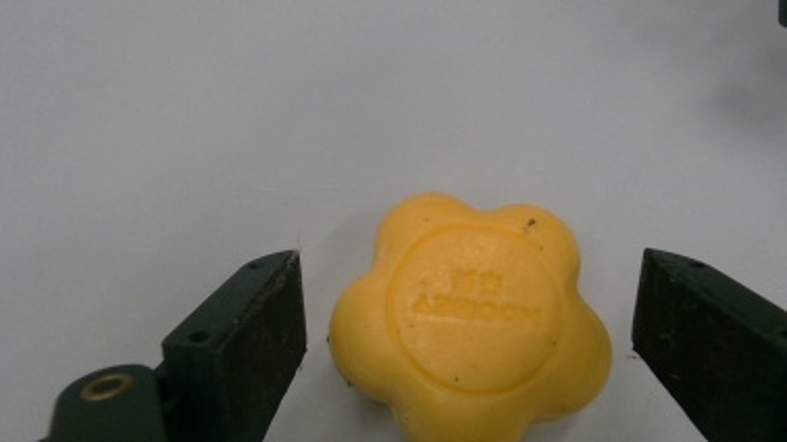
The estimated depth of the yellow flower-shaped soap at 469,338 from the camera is 4 in.
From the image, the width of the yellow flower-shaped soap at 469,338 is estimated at 2 in.
